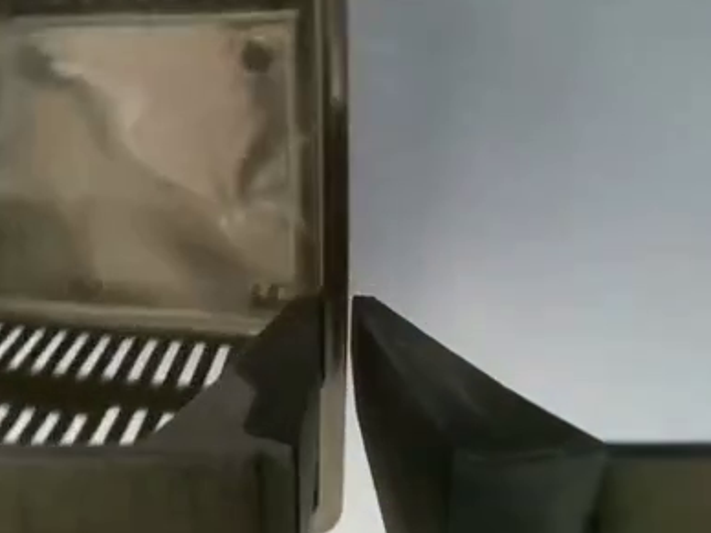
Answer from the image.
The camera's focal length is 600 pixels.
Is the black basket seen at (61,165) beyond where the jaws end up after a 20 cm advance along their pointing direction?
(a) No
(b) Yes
a

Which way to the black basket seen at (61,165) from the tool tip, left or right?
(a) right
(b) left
b

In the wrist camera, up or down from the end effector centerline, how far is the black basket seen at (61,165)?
Up by 1.2 cm.

